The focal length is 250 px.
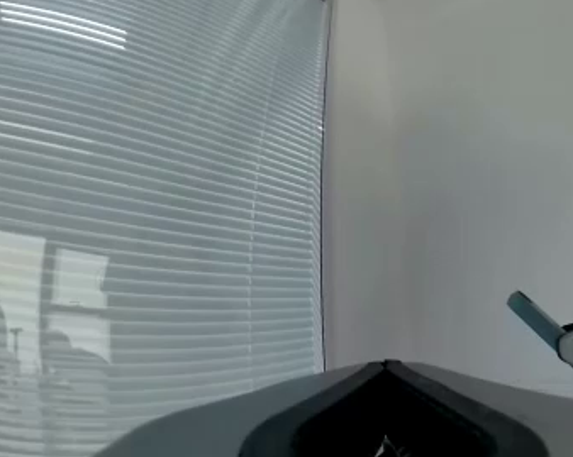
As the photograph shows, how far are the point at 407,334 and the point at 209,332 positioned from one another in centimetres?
51.6

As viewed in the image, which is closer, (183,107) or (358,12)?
(183,107)

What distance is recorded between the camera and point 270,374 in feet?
1.599

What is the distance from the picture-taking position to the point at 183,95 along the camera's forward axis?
1.740 feet

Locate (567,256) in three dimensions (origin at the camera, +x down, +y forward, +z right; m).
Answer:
(0.053, 0.310, 0.555)

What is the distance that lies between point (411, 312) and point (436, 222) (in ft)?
0.899

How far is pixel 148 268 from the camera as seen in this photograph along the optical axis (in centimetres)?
44.6

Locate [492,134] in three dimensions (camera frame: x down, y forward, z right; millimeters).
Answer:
(-264, 501, 514)

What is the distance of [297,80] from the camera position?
0.686m

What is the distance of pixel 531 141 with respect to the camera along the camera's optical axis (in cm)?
40.6

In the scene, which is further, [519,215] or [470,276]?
[470,276]

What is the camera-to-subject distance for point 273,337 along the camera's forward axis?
0.512m

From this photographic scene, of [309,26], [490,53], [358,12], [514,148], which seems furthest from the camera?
[358,12]

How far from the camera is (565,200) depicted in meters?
0.326

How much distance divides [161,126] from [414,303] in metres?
0.743

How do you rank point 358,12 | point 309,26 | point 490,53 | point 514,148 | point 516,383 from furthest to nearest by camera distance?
point 358,12 > point 309,26 > point 490,53 > point 514,148 > point 516,383

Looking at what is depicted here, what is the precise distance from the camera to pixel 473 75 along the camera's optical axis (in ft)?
1.862

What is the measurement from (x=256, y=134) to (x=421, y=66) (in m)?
0.675

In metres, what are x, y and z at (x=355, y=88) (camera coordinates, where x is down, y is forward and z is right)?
(-0.463, 0.767, 0.198)

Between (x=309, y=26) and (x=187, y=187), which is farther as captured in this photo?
(x=309, y=26)

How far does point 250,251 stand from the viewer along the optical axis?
0.535m

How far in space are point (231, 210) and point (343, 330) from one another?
1.164ft

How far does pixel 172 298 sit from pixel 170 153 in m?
0.265
